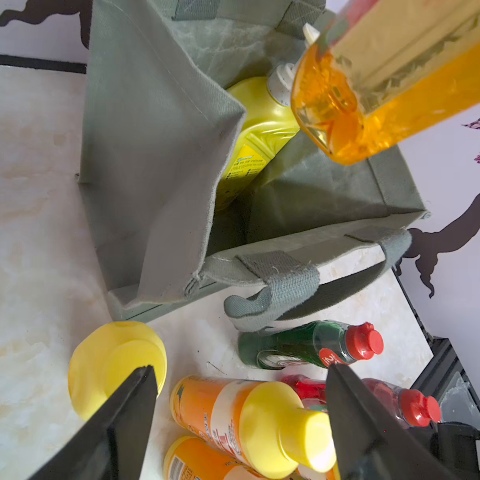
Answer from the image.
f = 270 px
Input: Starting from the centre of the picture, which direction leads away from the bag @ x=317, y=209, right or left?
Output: left
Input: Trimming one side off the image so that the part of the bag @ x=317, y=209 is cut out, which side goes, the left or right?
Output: right
